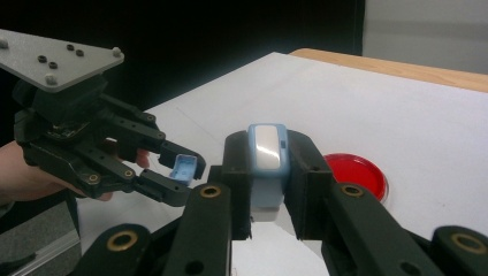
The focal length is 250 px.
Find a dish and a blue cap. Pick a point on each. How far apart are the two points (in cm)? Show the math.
Dish: pixel (355, 173), depth ~ 24.7 cm
Blue cap: pixel (184, 167), depth ~ 19.3 cm
Gap in the image plane ~ 15.7 cm
Depth gap = 24.7 - 19.3 = 5.4 cm
Total distance = sqrt(gap in the image plane**2 + depth gap**2) = sqrt(15.7**2 + 5.4**2) = 16.6 cm
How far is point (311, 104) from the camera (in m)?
0.395
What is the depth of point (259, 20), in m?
0.907
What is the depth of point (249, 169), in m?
0.077
